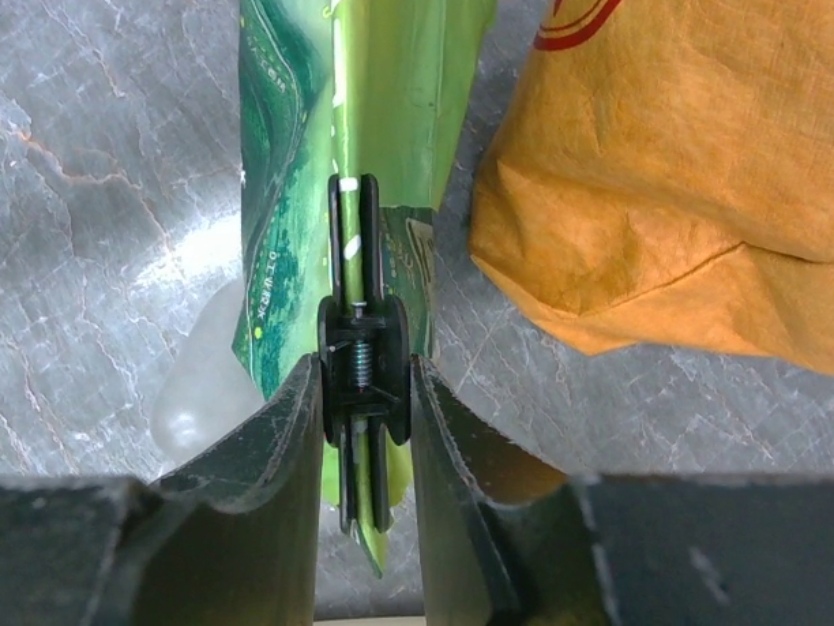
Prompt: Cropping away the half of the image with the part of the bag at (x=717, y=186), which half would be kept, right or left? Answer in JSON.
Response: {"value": "left"}

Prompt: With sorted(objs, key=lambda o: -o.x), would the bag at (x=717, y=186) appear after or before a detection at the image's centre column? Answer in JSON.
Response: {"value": "before"}

